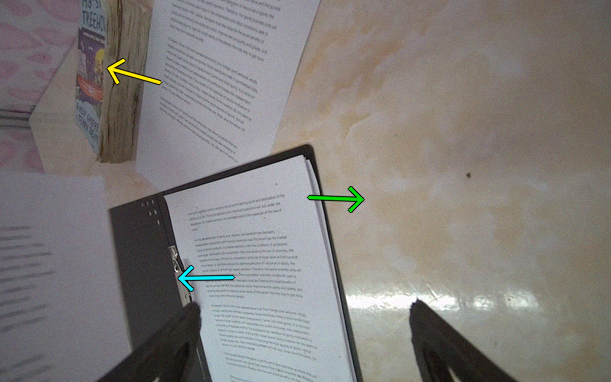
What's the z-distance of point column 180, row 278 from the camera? 28.6 centimetres
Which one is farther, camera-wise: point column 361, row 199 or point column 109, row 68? point column 109, row 68
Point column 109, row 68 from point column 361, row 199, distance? 32.0 centimetres
